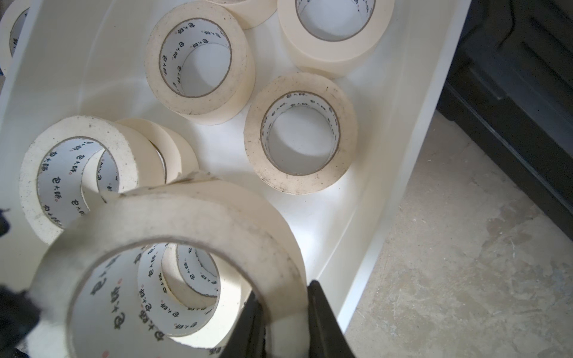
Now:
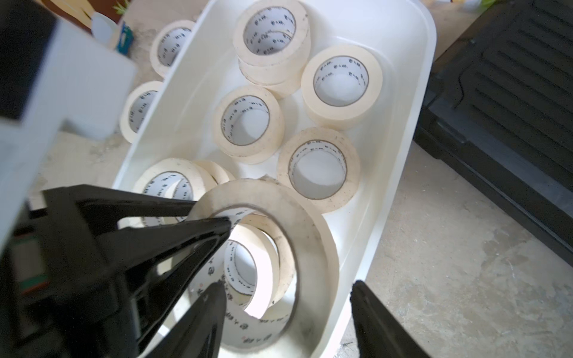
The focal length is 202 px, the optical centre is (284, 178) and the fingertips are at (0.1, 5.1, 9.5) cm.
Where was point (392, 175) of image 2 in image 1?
[407, 151]
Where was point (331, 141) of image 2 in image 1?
[319, 94]
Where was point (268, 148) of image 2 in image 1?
[232, 102]
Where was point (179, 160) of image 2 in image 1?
[92, 120]
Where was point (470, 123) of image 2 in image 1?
[516, 70]
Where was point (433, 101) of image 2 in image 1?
[469, 35]
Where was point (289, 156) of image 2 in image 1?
[261, 115]
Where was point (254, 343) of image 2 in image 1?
out of view
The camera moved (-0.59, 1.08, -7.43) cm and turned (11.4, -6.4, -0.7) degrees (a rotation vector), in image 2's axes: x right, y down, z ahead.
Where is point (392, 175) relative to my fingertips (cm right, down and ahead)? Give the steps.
Same point in image 1: (407, 151)
Lens distortion: small
With the camera's turn undone = (407, 151) rotated by (-11.4, 6.4, 0.7) degrees = (440, 193)
Parallax in x = 440 − 392 = 48 px
Pixels from centre = 440 − 284 = 156 px
Depth = (focal length × move right − pixels from centre × move ahead) / parallax = (202 × (-0.59) − 156 × (-7.43)) / 48 = (-119.18 − (-1159.08)) / 48 = 1039.9 / 48 = 21.7 cm
Right of the camera = (x − centre x) × depth / focal length = (392 − 284) × 21.7 / 202 = 11.6 cm
Down from the camera = (y − centre y) × depth / focal length = (175 − 178) × 21.7 / 202 = -0.3 cm
Offset = (right, down, depth) − fingertips = (11.6, -0.3, 21.7) − (0.1, 5.1, 9.5) = (11.5, -5.4, 12.2) cm
If I closed now, would that point be between the fingertips? no
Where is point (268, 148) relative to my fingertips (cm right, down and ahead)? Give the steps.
Same point in image 1: (232, 102)
Lens distortion: small
With the camera's turn undone = (232, 102) rotated by (-11.4, 6.4, 0.7) degrees = (258, 146)
Parallax in x = 258 − 268 = -10 px
Pixels from centre = 258 − 284 = -26 px
Depth = (focal length × move right − pixels from centre × move ahead) / parallax = (202 × (-0.59) − (-26) × (-7.43)) / (-10) = (-119.18 − 193.18) / (-10) = -312.36 / (-10) = 31.2 cm
Right of the camera ≈ -2.5 cm
Down from the camera ≈ -4.4 cm
Offset = (right, down, depth) − fingertips = (-2.5, -4.4, 31.2) − (0.1, 5.1, 9.5) = (-2.6, -9.5, 21.7) cm
If I closed now, would that point be between the fingertips? no
